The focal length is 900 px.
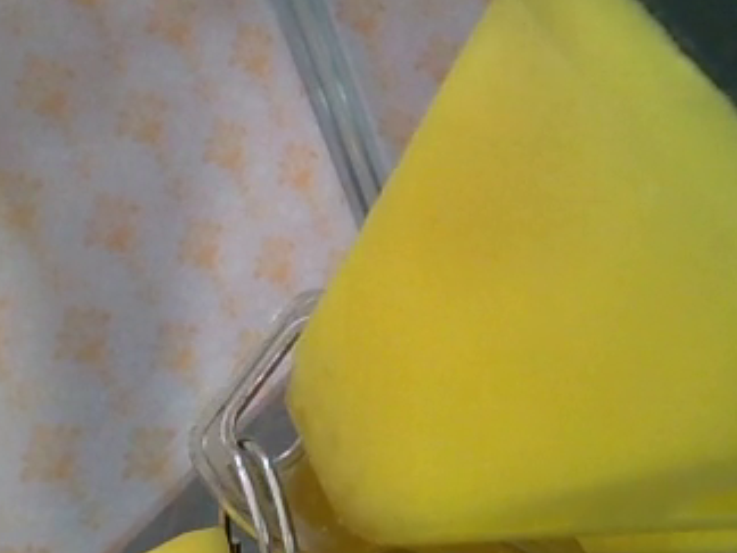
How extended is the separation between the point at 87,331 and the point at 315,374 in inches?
26.82

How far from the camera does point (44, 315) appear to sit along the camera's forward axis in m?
0.680

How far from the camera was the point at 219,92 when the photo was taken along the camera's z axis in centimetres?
80.7

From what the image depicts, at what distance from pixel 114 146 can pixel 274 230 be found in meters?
0.196

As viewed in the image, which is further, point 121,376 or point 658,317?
point 121,376

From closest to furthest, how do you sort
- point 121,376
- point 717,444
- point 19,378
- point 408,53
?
point 717,444, point 19,378, point 121,376, point 408,53

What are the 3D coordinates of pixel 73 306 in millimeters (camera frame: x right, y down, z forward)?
(-237, 24, 700)

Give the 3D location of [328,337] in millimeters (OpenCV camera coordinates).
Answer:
(-3, 4, 66)

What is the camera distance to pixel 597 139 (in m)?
0.052

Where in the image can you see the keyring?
[269,515]

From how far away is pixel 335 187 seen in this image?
93.1cm

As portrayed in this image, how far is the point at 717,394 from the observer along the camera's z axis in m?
0.048

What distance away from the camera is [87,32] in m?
0.697

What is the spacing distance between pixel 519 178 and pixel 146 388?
0.736m

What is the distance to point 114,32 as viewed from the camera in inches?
28.21

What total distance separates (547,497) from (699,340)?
0.014 meters

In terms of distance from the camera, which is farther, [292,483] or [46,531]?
[46,531]

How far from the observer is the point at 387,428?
62mm
